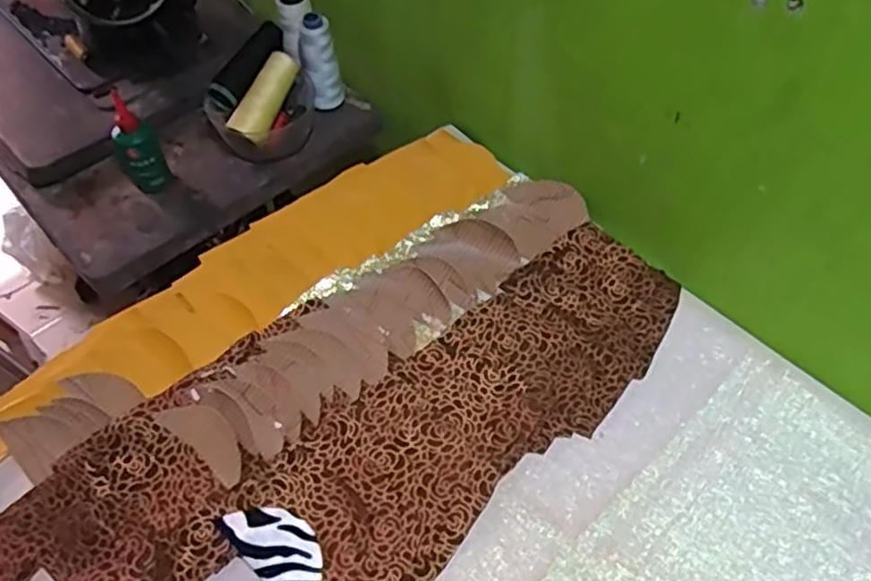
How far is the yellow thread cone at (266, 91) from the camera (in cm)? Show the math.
Opposite edges: (293, 57), (242, 136)
Real size ~ 10.5 cm
Size in the image = sqrt((293 - 242)**2 + (136 - 57)**2) = 94 px
Focal length ~ 700 px
Distance = focal length * real size / size in the image = 700 * 10.5 / 94 = 78.2 cm
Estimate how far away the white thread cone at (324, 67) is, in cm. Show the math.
Opposite edges: (308, 13), (331, 110)
Real size ~ 11.8 cm
Size in the image = sqrt((331 - 308)**2 + (110 - 13)**2) = 100 px
Distance = focal length * real size / size in the image = 700 * 11.8 / 100 = 82.6 cm
